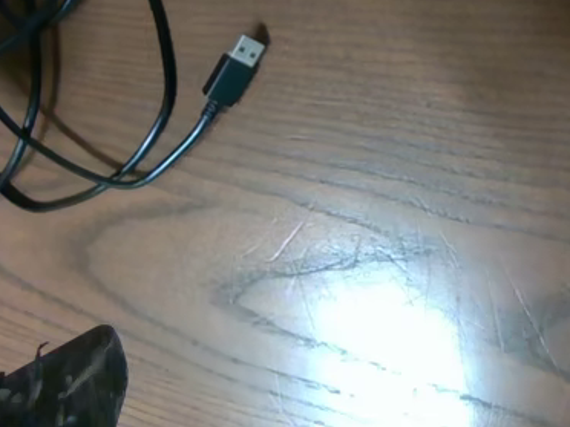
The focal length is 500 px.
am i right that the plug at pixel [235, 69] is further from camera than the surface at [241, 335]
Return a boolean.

false

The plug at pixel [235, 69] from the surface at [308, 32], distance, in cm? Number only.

3.6

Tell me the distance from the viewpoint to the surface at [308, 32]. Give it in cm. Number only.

21.6

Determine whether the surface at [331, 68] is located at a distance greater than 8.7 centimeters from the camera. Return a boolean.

true

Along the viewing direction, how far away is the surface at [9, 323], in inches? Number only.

13.0

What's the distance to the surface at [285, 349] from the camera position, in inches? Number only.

9.9

